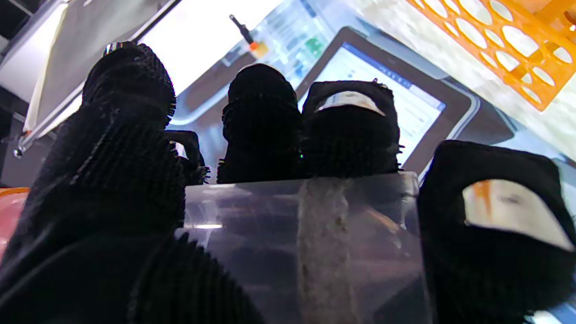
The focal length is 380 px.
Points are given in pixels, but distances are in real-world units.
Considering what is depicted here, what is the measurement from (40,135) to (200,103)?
91.5 cm

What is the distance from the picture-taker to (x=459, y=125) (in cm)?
70.9

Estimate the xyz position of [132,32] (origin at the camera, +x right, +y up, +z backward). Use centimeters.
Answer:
(-66.8, 55.7, -151.2)

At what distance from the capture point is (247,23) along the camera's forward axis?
1123 mm

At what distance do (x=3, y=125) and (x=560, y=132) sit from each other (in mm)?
4343

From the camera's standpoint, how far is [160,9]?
1486mm

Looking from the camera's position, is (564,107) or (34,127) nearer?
(564,107)

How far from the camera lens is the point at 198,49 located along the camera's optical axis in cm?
121.1

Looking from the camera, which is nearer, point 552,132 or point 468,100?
point 552,132

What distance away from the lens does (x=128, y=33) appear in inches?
60.40

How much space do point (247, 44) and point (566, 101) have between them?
0.85 metres

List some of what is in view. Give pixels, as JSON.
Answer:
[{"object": "clear plastic test tube", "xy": [309, 256]}]

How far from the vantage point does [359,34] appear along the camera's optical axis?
2.995 feet

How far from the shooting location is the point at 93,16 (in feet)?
6.66

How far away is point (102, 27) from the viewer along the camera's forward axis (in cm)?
178.4

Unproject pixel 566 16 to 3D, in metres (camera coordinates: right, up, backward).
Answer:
(0.185, 0.097, -0.262)

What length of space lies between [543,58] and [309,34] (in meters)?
0.81

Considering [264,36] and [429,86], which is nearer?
[429,86]
